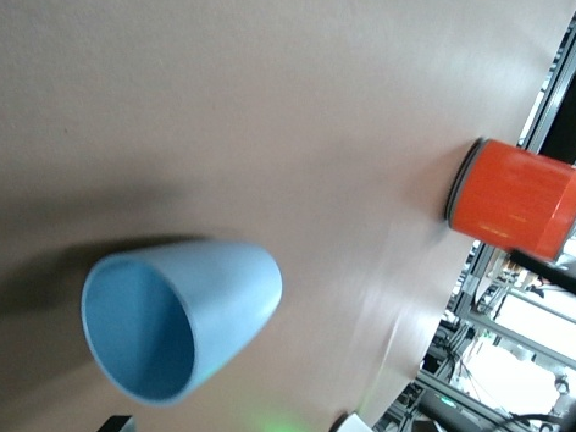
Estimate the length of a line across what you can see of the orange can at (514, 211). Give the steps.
Actual span ≈ 17.1 cm
Endpoints: (502, 248), (534, 153)
Span in the image = √((534 − 502)² + (248 − 153)²) = 100 px
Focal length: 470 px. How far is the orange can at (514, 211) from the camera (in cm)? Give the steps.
Distance = focal length × actual span / span in the image = 470 × 17.1 / 100 = 80.4 cm
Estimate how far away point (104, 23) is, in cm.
19.4
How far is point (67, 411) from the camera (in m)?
0.272
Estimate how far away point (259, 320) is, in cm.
28.3
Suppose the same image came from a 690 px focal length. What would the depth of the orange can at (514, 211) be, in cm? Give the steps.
Distance = focal length × actual span / span in the image = 690 × 17.1 / 100 = 118.0 cm
